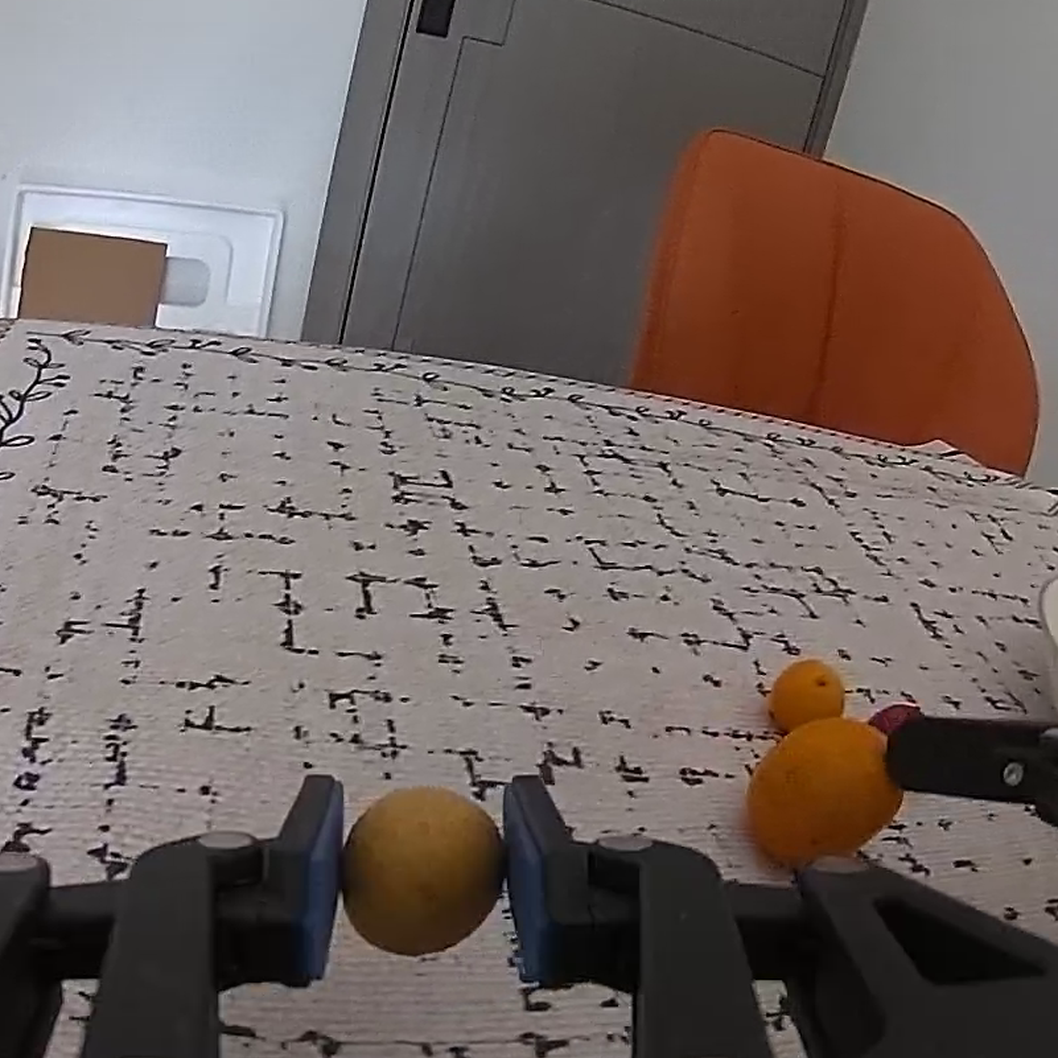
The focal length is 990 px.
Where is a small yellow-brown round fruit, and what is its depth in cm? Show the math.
Position in the image: (427, 849)
Endpoints: (422, 787), (422, 954)
Size in pixels = 954 - 787 = 167 px
True size ≈ 2.3 cm
Depth = focal length · true size / size in pixels = 990 · 2.3 / 167 = 13.6 cm
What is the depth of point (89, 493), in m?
0.329
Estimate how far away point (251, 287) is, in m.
1.632
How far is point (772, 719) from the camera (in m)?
0.298
